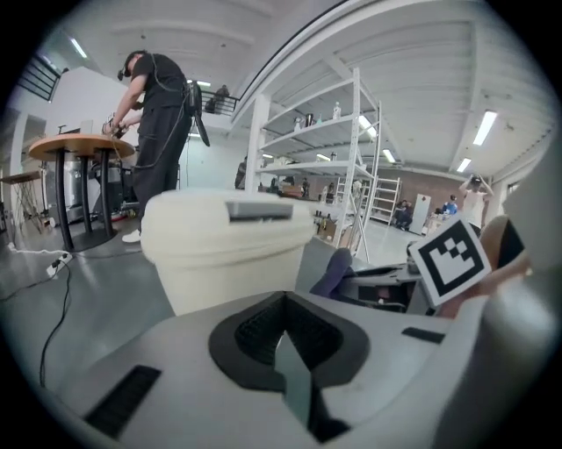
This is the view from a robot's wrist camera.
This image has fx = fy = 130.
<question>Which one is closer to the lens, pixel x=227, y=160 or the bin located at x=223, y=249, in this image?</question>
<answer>the bin located at x=223, y=249</answer>
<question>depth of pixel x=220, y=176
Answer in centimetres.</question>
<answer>roughly 507.1 centimetres</answer>
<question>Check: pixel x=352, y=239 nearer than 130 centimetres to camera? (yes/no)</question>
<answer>yes</answer>
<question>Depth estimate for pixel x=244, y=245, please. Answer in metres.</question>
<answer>roughly 0.106 metres</answer>
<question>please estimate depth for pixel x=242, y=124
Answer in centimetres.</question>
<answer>roughly 340.8 centimetres</answer>
